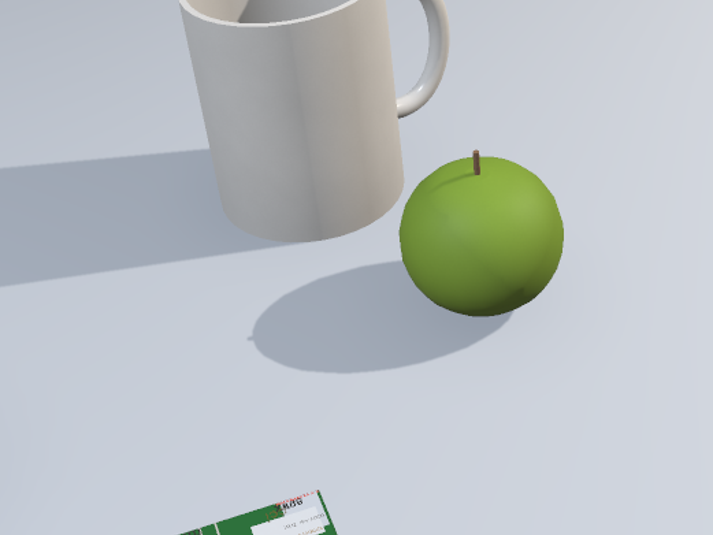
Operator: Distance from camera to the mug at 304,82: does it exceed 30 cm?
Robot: Yes
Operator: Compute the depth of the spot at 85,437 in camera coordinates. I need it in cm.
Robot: 49.1 cm
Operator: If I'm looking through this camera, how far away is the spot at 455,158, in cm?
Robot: 61.8 cm
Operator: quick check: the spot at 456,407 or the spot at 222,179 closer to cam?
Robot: The spot at 456,407
